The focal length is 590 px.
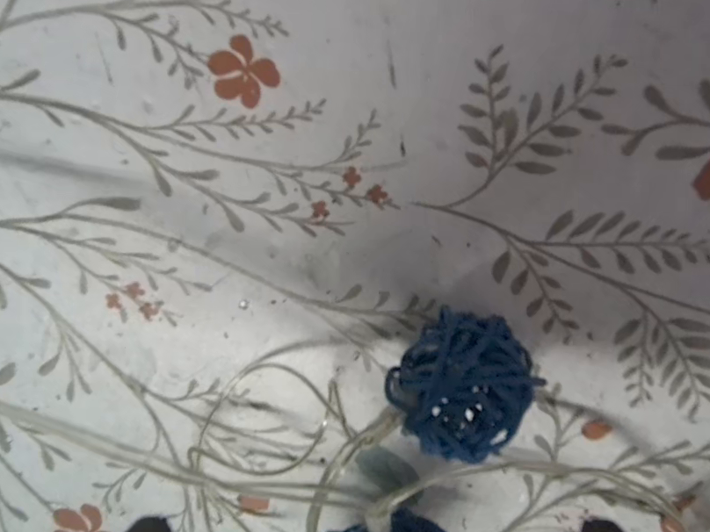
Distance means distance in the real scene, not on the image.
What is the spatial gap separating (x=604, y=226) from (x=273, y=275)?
7.5 cm

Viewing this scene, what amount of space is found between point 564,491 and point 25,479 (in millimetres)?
141

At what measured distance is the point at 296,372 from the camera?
14.7 cm

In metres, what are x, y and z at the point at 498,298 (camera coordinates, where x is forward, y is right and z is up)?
(0.135, 0.033, -0.006)

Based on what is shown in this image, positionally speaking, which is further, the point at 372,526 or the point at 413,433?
the point at 372,526

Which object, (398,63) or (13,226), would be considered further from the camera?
(13,226)

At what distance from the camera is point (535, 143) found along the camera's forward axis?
0.12 m

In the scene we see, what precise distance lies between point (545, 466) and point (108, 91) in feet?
0.43

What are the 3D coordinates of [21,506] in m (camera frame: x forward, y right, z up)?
(0.168, -0.090, -0.060)

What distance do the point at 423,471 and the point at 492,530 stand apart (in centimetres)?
2.4

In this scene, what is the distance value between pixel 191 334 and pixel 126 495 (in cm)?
4.9

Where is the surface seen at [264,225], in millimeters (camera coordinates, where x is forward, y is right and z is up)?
(136, -21, 9)

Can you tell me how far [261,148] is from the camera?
13.0cm

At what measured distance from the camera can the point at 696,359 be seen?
0.441 feet

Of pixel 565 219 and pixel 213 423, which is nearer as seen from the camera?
pixel 565 219

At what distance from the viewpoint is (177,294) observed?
14.4 cm

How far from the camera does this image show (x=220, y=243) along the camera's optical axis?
13.8cm

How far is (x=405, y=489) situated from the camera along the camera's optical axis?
0.504ft

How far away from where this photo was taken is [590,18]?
115 millimetres

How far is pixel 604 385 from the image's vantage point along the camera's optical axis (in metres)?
0.14

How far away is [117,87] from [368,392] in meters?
0.09
